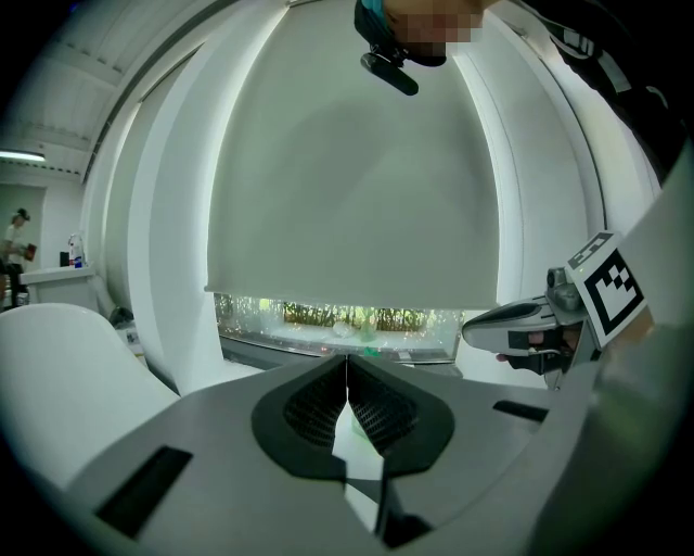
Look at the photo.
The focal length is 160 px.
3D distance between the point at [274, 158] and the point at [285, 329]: 76.8 centimeters.
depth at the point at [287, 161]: 36.7 centimeters.
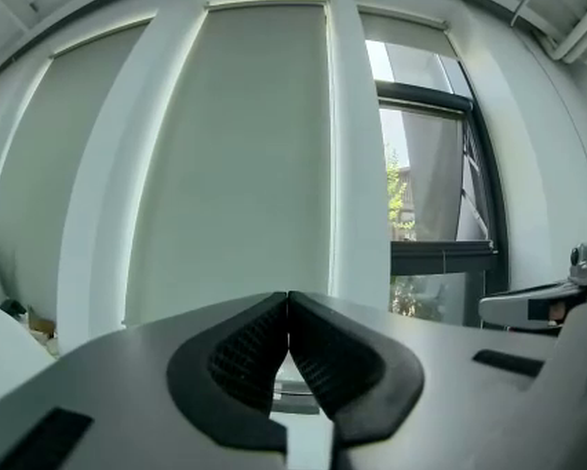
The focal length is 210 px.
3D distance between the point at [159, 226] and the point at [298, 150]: 67.3 centimeters.
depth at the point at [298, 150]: 79.6 centimeters.
